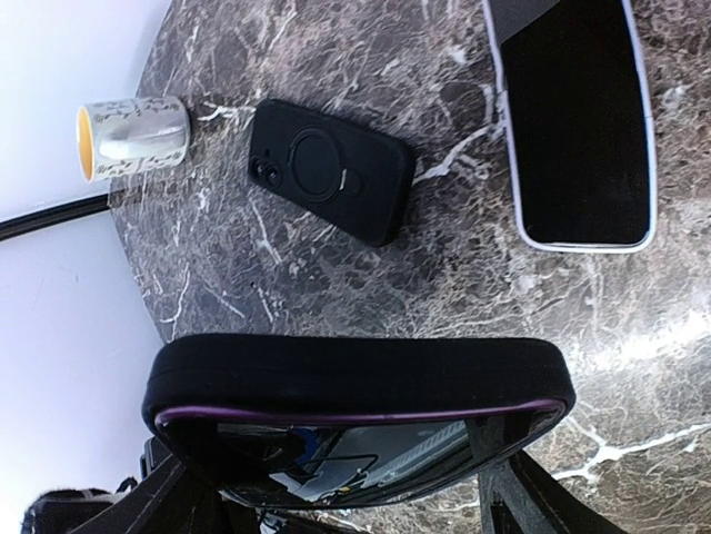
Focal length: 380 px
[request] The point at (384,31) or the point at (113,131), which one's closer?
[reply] point at (384,31)
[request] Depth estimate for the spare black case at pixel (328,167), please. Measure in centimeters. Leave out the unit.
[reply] 26.1
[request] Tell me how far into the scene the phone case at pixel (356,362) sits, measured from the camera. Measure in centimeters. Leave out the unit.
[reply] 5.4
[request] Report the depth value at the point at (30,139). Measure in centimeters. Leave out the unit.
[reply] 44.6
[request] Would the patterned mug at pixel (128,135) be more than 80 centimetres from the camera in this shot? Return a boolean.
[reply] false
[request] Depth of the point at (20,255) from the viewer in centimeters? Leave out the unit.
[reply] 59.5
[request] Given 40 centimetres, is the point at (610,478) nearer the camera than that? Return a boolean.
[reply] true
